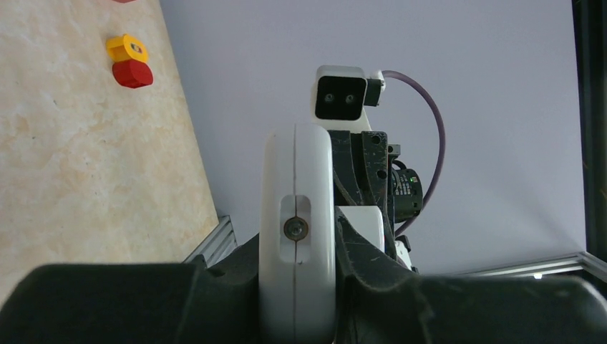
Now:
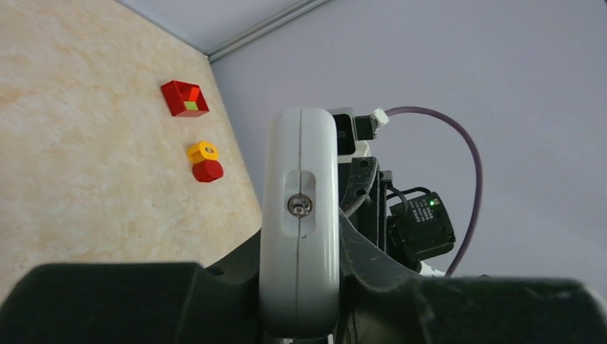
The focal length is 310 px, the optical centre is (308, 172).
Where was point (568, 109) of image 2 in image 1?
[510, 77]
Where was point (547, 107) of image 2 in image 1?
[494, 72]
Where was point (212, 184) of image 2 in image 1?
[138, 91]
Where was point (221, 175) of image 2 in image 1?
[150, 82]
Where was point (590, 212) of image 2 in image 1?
[500, 175]
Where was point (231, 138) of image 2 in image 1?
[165, 42]
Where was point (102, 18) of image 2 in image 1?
out of view
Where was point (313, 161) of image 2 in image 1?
moved
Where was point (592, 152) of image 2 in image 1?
[517, 122]
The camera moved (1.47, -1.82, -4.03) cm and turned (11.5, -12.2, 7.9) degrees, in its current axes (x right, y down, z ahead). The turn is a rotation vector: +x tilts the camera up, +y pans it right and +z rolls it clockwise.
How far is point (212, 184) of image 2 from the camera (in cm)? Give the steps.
Match in image 1: (138, 91)
Lens distortion: small
Corrected for the turn = (138, 91) rotated by (-11.5, 12.2, -7.9) degrees = (215, 176)
Disparity in y = 176 - 184 = -8 px, too small to triangulate
Depth by eye ≈ 66.8 cm
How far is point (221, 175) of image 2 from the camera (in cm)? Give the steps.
Match in image 1: (150, 82)
Lens distortion: small
Corrected for the turn = (150, 82) rotated by (-11.5, 12.2, -7.9) degrees = (224, 167)
Disparity in y = 167 - 175 = -8 px, too small to triangulate
Depth by eye ≈ 64.7 cm
